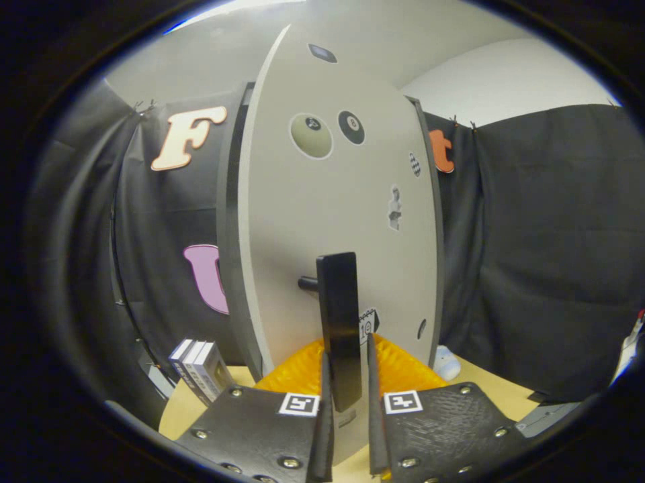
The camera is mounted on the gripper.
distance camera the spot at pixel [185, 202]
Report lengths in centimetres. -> 46 cm.
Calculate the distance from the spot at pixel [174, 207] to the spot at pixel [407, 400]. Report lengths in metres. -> 0.59 m.
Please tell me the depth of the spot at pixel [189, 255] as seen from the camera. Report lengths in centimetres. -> 46 cm.
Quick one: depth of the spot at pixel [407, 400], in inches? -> 2 in.
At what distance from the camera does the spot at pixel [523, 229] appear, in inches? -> 23 in.
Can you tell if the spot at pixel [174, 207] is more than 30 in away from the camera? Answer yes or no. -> No.
